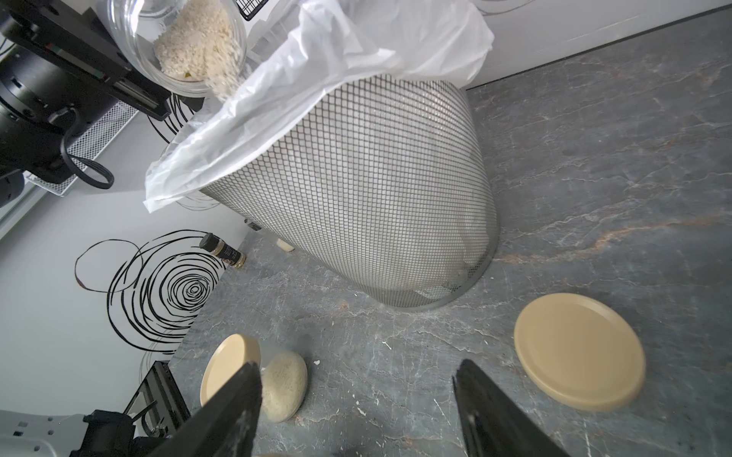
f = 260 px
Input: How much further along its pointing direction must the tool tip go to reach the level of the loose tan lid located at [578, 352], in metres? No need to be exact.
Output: 0.08
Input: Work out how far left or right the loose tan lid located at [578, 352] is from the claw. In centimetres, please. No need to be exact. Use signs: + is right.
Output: 18
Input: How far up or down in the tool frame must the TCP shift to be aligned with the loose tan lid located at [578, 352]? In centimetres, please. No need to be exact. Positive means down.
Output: 9
